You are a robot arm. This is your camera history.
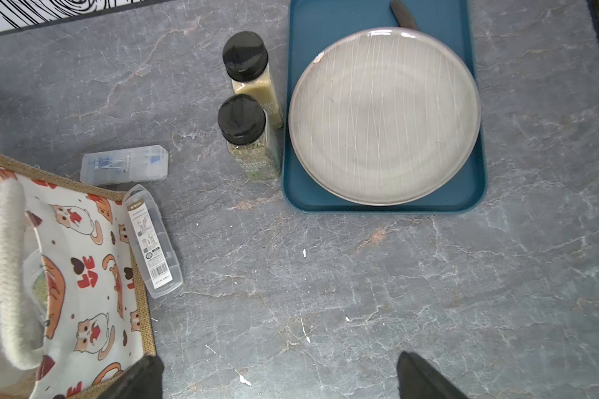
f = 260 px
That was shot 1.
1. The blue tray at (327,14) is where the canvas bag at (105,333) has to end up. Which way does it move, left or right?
right
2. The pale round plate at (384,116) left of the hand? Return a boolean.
False
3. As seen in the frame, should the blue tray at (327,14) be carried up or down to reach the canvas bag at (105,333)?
down
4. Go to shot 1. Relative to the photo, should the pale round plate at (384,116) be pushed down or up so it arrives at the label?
down
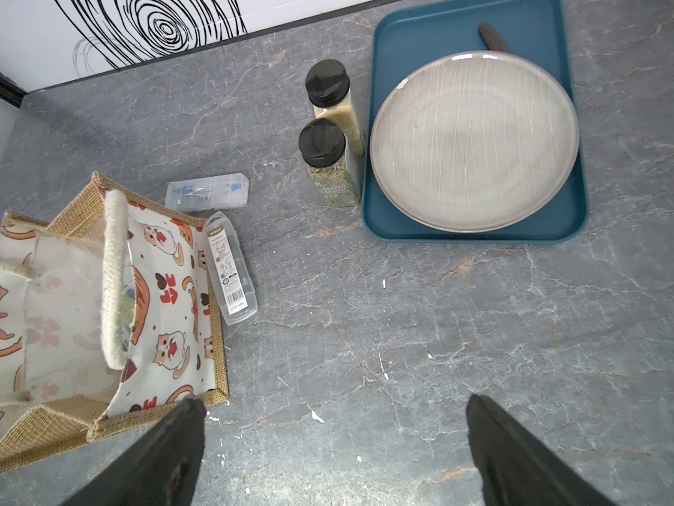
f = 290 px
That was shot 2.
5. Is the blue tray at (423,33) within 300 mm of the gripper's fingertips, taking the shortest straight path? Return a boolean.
False
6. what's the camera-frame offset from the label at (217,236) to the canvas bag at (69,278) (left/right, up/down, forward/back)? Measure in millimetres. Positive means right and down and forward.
-149, +46, -53
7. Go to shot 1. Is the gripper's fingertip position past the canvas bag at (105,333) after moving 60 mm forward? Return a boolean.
False
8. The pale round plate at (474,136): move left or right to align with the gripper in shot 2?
left
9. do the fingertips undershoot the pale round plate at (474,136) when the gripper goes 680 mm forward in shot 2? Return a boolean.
False
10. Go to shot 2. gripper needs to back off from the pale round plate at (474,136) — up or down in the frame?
down
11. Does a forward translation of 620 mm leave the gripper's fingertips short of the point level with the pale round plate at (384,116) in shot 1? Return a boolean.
False
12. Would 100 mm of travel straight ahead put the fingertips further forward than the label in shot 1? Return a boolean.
False
